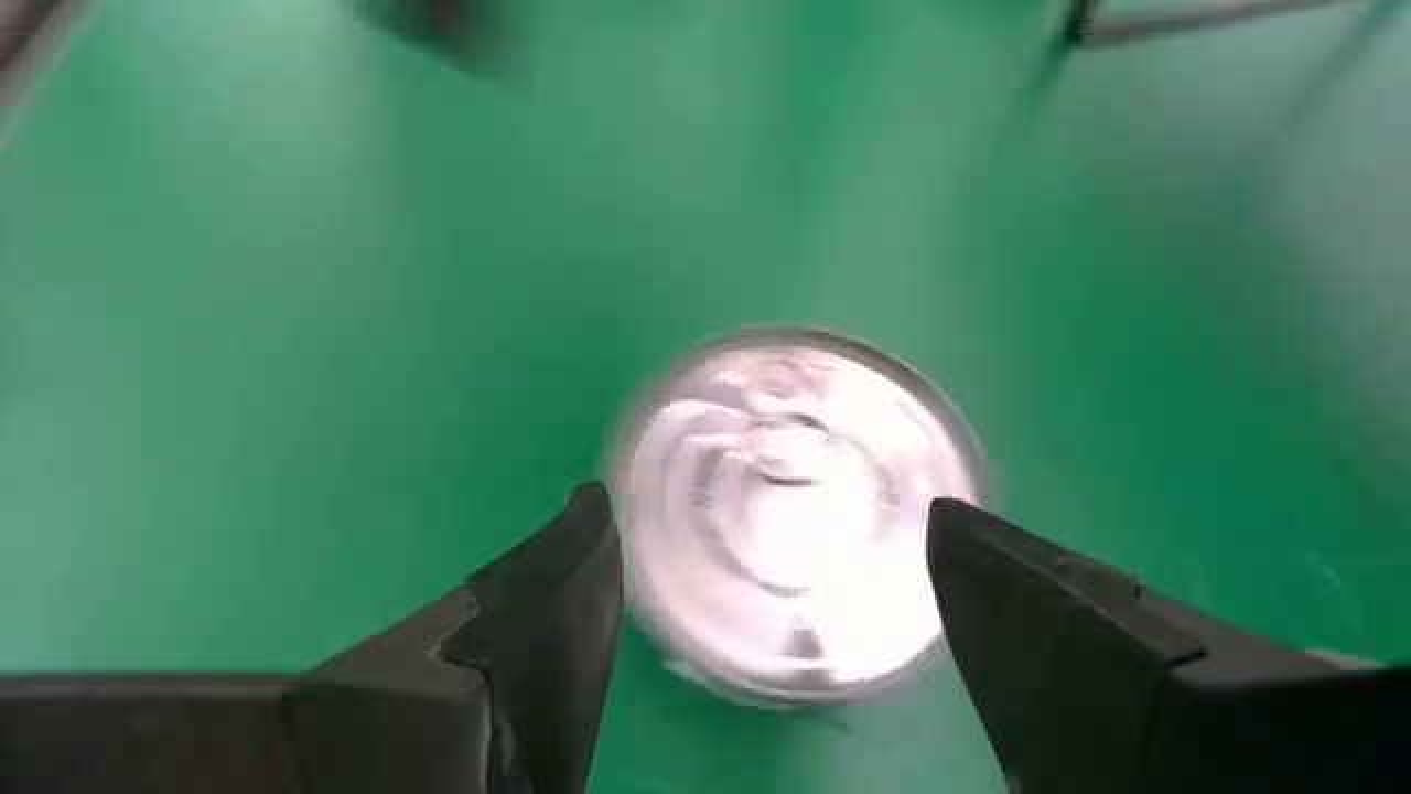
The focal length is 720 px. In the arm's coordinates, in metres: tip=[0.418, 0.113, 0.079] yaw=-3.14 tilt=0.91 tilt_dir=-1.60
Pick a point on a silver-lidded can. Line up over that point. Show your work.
Silver-lidded can: pixel (752, 587)
Going straight down, the gripper lands at: (744, 635)
Error right in the picture: about 0.002 m
Error up in the picture: about 0.011 m
Picture right, in the arm's axes = (cos(yaw), sin(yaw)) = (cos(-3.14), sin(-3.14)) = (-1.000, -0.002)
Picture up, in the arm's axes = (-sin(yaw), cos(yaw)) = (0.002, -1.000)
Move = error right * picture right + error up * picture up = 0.002 * (-1.000, -0.002) + 0.011 * (0.002, -1.000) = (-0.002, -0.011) m
Goal = tip + move = (0.418, 0.113) + (-0.002, -0.011) = (0.416, 0.102) m
Length of the move = sqrt((-0.002)^2 + (-0.011)^2) = 0.011 m
Lined up before moving (within 0.02 m)? 0.011 < 0.02, so yes
